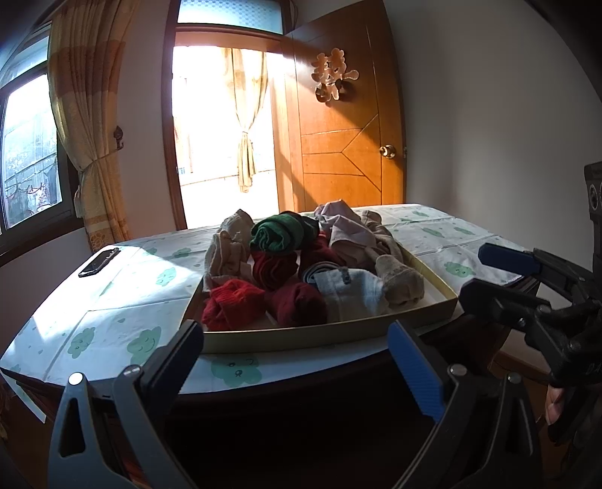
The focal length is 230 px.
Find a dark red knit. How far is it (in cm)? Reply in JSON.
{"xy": [235, 304], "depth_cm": 23.1}
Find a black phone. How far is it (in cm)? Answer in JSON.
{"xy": [107, 255], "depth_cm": 49.0}
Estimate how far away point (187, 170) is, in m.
2.442
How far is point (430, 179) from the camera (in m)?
0.835
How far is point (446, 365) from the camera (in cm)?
6.4
